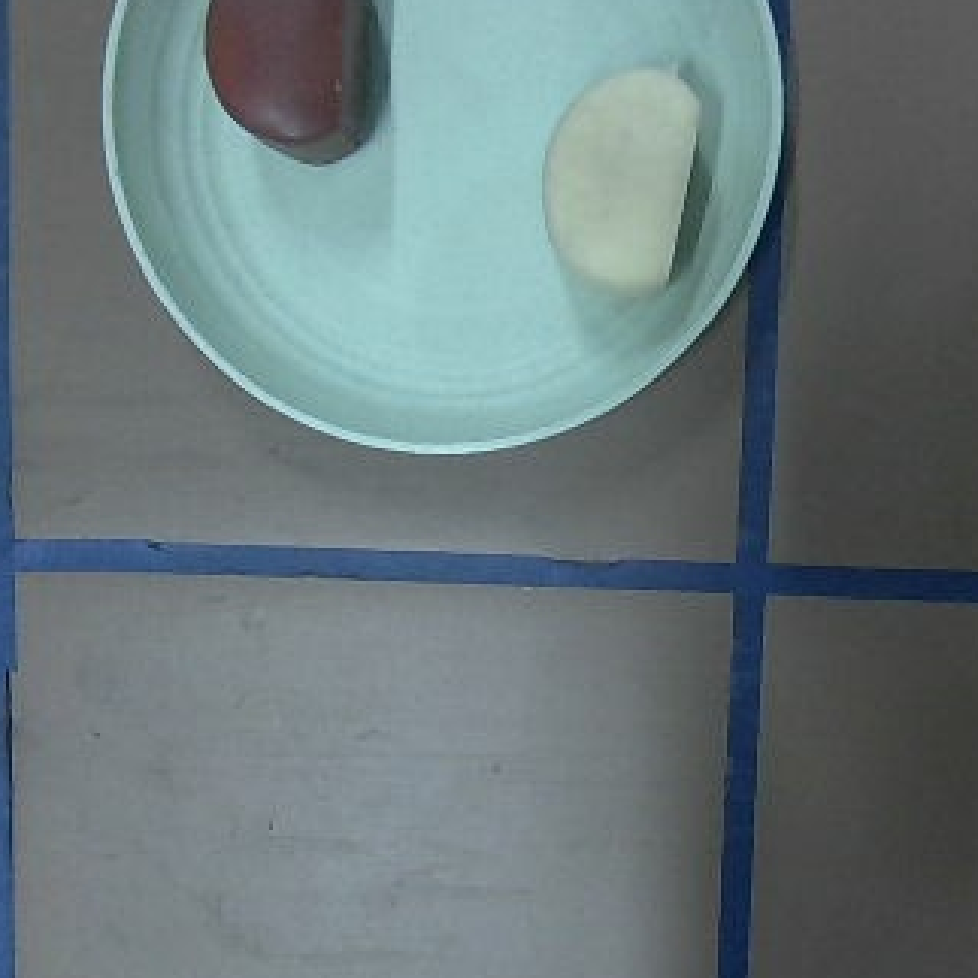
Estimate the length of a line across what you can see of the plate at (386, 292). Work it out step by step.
Physical size ~ 19.8 cm
Edge pixels: (107, 145), (779, 145)
Size in pixels = 779 - 107 = 672 px
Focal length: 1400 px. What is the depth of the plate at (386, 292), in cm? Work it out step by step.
Depth = focal length * physical size / size in pixels = 1400 * 19.8 / 672 = 41.2 cm
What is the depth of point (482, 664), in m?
0.45
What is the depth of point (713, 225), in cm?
42.1
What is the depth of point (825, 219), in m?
0.43
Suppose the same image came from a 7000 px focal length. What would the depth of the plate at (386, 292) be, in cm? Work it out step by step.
Depth = focal length * physical size / size in pixels = 7000 * 19.8 / 672 = 206.2 cm
